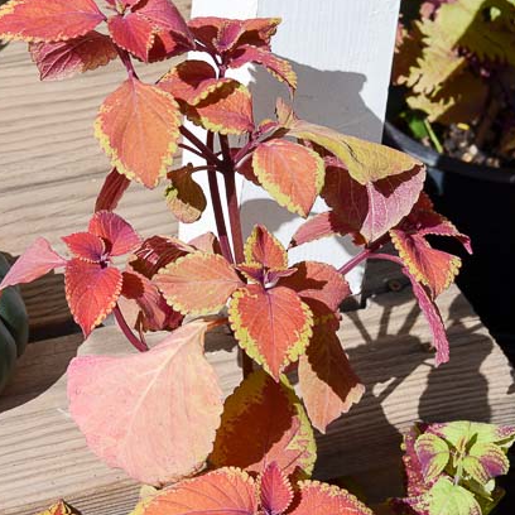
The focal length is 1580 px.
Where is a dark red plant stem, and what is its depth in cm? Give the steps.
Position in the image: (219, 208)
Opposite edges: (207, 133), (227, 260)
Size in pixels = √((227 - 207)² + (260 - 133)²) = 129 px
Real size ≈ 8.0 cm
Depth = focal length × real size / size in pixels = 1580 × 8.0 / 129 = 98.0 cm
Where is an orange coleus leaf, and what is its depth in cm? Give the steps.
Position in the image: (149, 407)
Opposite edges: (76, 422), (219, 390)
Size in pixels = √((219 - 76)² + (422 - 390)²) = 147 px
Real size ≈ 8.4 cm
Depth = focal length × real size / size in pixels = 1580 × 8.4 / 147 = 90.3 cm
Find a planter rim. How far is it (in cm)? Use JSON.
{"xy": [461, 164], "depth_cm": 137.9}
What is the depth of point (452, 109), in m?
1.40
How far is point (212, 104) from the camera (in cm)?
91.4
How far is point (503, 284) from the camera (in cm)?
144.1
